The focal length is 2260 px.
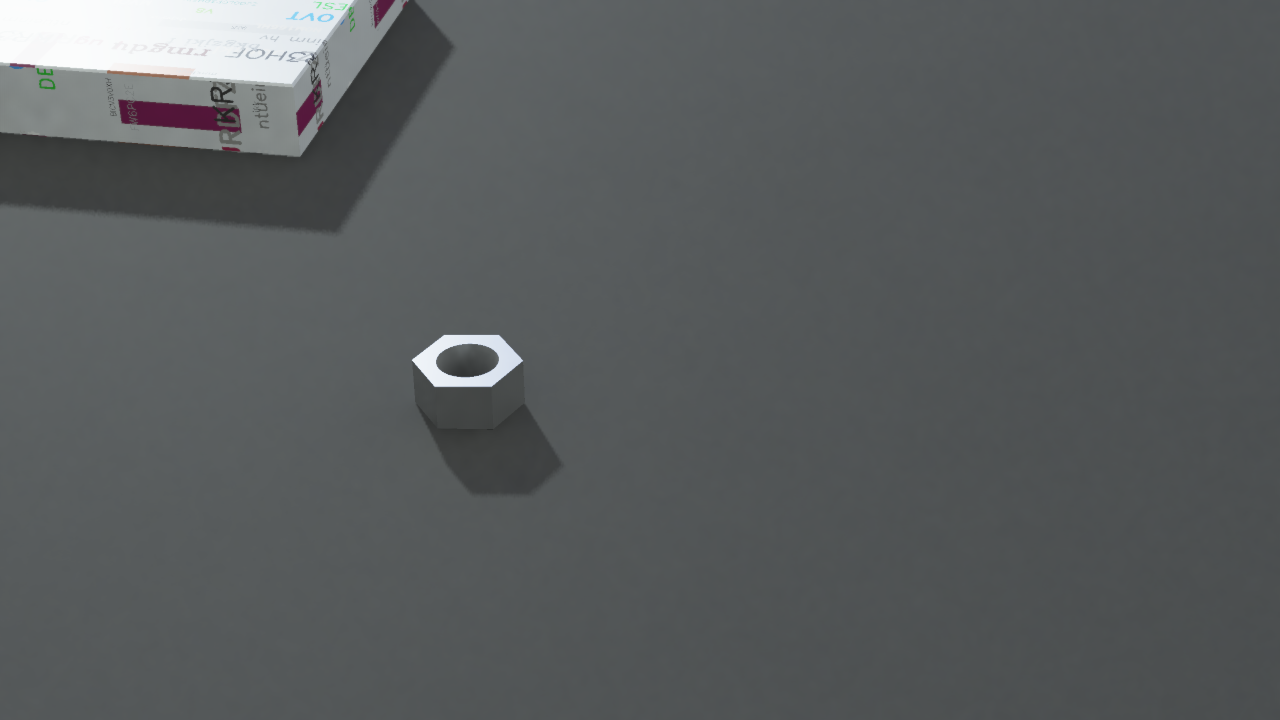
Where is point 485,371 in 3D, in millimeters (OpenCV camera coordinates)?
(-42, 3, 612)

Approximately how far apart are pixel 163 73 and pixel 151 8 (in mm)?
54

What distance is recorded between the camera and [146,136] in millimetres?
738

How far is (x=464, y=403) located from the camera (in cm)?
59.3

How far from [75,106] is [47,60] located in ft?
0.056

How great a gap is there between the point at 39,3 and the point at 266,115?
10.8cm

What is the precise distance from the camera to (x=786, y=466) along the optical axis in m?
0.582

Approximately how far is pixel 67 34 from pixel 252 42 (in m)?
0.063

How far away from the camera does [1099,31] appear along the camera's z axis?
809 millimetres

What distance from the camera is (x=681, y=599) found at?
536mm

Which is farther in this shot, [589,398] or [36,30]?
[36,30]

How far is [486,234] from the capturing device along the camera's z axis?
68.8 centimetres

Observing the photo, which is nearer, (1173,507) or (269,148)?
(1173,507)

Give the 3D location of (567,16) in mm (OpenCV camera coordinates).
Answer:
(-26, -125, 825)

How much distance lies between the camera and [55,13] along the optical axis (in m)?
0.767

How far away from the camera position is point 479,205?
2.307 ft

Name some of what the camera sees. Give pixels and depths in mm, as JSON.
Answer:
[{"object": "nut", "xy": [468, 381], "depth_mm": 593}]

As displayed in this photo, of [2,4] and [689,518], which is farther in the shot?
[2,4]
